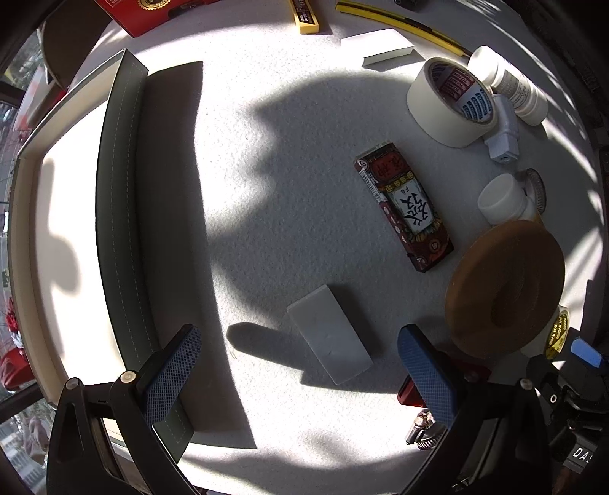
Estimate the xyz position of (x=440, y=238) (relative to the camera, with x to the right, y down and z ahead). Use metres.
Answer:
(0.066, -0.010, 0.095)

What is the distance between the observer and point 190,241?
104 mm

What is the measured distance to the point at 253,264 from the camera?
10.5cm

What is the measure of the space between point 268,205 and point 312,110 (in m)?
0.053

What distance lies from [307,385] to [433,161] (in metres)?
0.131

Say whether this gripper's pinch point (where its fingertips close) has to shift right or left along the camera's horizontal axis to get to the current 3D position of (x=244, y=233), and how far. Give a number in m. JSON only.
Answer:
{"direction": "left", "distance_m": 0.024}

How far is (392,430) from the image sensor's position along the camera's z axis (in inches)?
4.33

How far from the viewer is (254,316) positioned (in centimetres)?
10.6

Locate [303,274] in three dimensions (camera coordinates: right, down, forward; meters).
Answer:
(0.002, 0.007, 0.104)

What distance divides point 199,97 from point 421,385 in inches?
6.86

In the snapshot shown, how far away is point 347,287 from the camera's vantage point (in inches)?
4.10

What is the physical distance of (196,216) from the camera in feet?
0.339

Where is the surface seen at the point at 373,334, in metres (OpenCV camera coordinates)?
(0.036, 0.036, 0.106)

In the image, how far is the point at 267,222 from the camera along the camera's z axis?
0.103m

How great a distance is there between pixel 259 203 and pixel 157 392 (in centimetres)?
8.9

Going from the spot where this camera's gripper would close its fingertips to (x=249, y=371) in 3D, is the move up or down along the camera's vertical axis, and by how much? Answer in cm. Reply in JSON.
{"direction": "down", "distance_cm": 2.3}

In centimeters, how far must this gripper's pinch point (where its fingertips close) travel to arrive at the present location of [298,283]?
3.5

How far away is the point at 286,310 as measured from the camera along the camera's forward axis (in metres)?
0.105

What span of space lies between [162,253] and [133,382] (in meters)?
0.067

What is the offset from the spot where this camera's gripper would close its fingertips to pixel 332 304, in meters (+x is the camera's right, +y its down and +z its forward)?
(0.015, -0.016, -0.033)

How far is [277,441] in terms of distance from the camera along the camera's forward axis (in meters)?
0.114

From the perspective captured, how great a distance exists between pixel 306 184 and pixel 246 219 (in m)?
0.032
